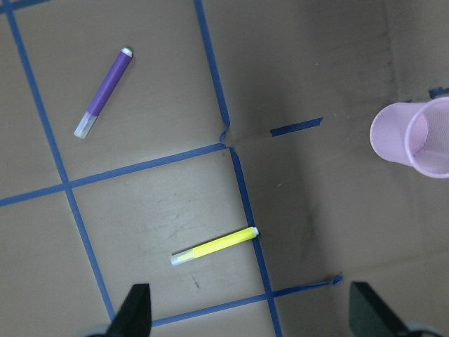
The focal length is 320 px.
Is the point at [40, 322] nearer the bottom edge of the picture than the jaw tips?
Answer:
Yes.
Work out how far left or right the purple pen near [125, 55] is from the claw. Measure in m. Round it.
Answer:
Looks like 0.14 m to the left.
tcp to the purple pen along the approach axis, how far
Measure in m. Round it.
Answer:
About 0.28 m along the axis.
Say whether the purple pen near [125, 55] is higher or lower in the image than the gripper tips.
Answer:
The purple pen near [125, 55] is higher in the image.
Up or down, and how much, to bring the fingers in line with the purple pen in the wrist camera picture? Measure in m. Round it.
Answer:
Should be 0.18 m up.
